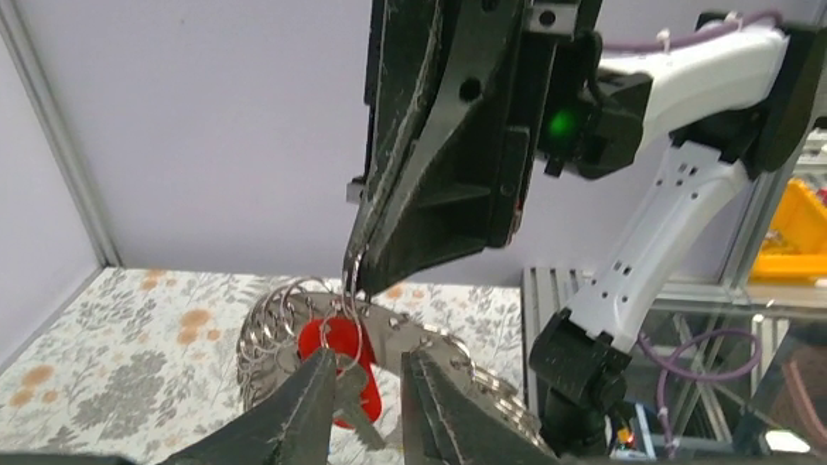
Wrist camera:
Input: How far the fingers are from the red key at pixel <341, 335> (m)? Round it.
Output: approximately 0.02 m
